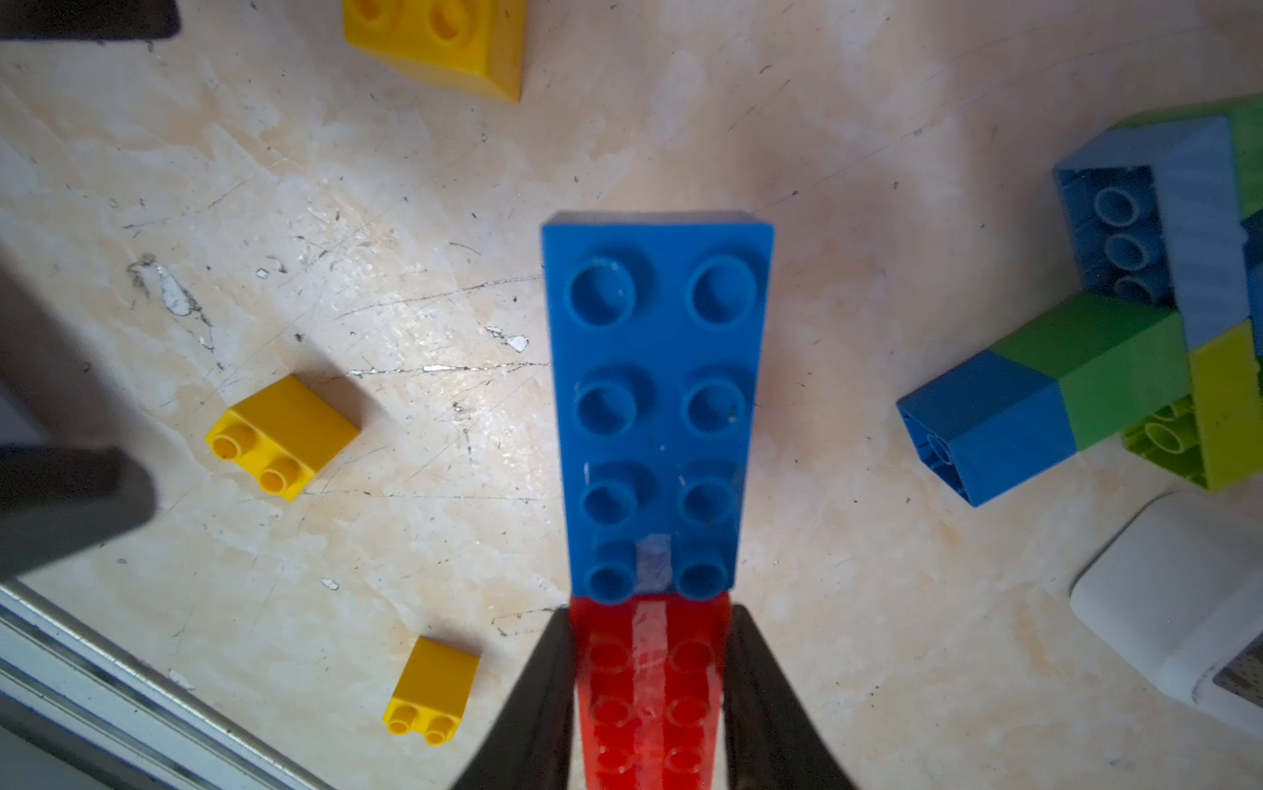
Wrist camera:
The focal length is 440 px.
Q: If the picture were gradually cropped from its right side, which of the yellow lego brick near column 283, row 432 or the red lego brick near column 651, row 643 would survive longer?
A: the yellow lego brick
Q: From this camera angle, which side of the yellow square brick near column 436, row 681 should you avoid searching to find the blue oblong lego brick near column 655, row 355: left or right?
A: left
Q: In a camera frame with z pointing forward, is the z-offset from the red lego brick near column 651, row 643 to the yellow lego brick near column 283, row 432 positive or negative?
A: positive
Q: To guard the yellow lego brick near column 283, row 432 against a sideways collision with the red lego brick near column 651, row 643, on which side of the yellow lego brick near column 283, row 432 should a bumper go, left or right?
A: right
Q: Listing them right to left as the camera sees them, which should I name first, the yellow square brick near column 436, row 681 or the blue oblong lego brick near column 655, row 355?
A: the blue oblong lego brick
